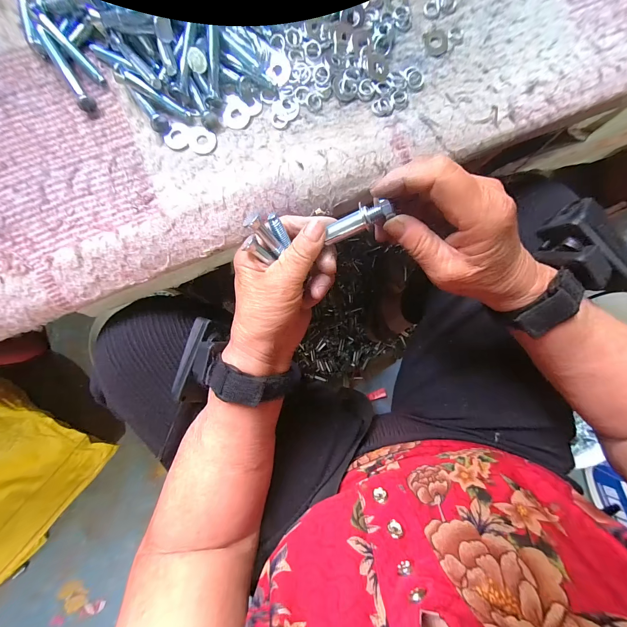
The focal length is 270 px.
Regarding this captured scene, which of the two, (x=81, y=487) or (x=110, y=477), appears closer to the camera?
(x=81, y=487)

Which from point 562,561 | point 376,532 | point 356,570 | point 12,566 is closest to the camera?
point 562,561

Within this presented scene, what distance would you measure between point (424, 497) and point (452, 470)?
3.3cm

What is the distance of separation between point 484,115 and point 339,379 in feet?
1.916

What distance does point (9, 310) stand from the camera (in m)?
0.203

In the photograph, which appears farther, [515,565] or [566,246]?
[566,246]

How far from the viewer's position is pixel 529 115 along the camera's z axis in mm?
235

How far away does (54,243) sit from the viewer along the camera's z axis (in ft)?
0.669

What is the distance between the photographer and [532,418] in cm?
30.5

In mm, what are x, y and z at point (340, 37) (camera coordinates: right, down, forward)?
(23, -232, 227)

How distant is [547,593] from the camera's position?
0.466 feet

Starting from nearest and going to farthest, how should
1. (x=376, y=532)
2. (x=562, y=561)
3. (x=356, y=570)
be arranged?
(x=562, y=561)
(x=356, y=570)
(x=376, y=532)

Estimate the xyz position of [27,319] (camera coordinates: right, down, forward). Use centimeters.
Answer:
(-22.3, 0.5, 21.0)

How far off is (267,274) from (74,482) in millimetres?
793

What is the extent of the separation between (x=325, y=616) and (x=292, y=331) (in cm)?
18.3

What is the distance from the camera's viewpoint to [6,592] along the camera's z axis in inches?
25.59

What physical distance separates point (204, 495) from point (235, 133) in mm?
291

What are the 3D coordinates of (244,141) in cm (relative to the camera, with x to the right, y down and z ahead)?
(-5.7, -14.2, 22.3)

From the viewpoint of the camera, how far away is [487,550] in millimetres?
173

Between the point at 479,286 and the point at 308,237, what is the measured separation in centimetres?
11.9

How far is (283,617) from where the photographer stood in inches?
6.85

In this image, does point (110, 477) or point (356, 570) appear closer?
point (356, 570)

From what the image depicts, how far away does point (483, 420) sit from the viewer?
31.1cm
